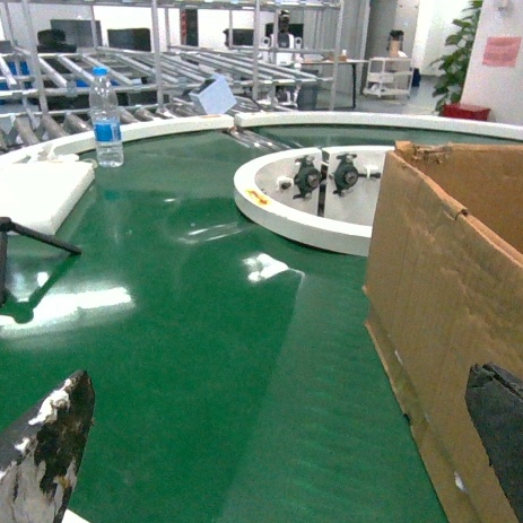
In the direction the gripper is pointing, how far off is the belt near (191, 338)?

12.8 inches.

Is the belt near (191, 338) rightward of where the gripper currently is? True or false?

False.

